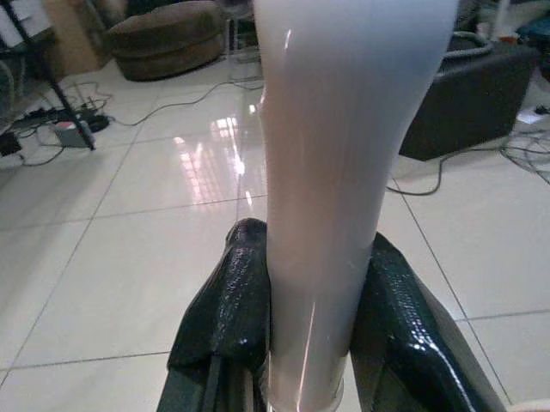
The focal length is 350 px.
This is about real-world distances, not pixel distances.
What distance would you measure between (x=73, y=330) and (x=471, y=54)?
1.300 metres

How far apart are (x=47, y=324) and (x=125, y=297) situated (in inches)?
7.49

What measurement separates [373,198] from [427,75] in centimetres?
2.3

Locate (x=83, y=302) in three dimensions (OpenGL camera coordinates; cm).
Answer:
(-49.8, -24.4, -89.3)

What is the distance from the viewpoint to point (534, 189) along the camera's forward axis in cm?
98.2

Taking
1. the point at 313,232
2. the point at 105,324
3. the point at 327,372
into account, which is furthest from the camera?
the point at 105,324

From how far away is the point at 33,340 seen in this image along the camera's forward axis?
0.833 meters

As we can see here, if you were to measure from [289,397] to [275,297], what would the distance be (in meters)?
0.037

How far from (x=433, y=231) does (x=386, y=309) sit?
942 millimetres

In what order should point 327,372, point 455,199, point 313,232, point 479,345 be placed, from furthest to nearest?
point 455,199 > point 479,345 > point 327,372 > point 313,232

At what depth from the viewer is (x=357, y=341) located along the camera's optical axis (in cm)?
7.4

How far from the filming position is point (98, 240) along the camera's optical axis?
105.7cm

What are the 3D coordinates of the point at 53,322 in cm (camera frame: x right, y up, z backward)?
(-55.5, -28.4, -86.2)

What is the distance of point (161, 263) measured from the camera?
0.954 meters

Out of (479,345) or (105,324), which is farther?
(105,324)

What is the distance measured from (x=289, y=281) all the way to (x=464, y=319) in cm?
81.7

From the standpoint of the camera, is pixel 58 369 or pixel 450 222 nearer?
pixel 58 369

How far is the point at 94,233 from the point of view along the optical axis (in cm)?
108.4

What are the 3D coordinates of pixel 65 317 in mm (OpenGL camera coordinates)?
(-529, -273, -868)

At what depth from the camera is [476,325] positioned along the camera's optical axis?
732mm

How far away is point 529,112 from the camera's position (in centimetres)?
121.2

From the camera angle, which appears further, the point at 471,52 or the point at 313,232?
the point at 471,52

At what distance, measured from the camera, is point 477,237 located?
0.887 metres
